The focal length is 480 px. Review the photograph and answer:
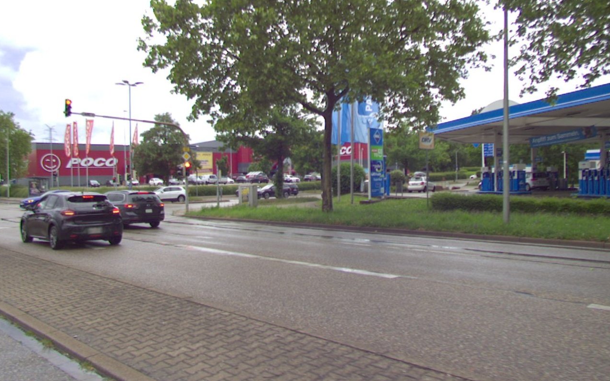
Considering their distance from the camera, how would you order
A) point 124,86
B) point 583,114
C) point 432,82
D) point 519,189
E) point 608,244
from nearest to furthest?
point 608,244 → point 432,82 → point 583,114 → point 519,189 → point 124,86

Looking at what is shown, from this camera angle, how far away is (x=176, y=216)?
27.5 m

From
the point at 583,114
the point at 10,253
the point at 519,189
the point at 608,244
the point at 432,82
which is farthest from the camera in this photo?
the point at 519,189

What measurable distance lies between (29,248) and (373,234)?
1039 centimetres

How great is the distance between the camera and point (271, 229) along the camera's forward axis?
60.0 feet

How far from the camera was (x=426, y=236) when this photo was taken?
15.0m

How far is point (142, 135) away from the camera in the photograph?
2125 inches

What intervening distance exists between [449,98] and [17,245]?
48.3 feet

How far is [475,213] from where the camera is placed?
1689 centimetres

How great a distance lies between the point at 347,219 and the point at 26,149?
76.0m

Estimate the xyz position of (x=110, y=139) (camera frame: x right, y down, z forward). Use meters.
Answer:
(-22.69, -5.84, 55.89)

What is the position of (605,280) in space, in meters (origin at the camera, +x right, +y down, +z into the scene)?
(4.72, 1.38, 7.56)

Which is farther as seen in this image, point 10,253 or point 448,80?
point 448,80

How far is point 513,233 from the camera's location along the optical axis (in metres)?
13.7

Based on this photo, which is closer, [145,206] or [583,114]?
[145,206]

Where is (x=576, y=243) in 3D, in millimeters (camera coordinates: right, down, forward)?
(6914, 1314, 12247)

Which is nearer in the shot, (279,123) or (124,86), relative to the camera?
(279,123)

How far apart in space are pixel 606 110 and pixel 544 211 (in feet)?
35.7

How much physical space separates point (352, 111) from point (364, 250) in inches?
638

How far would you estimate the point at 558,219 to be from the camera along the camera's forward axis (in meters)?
15.4

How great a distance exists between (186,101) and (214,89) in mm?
3281

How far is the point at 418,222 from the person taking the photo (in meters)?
16.3

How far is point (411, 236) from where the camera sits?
1517cm
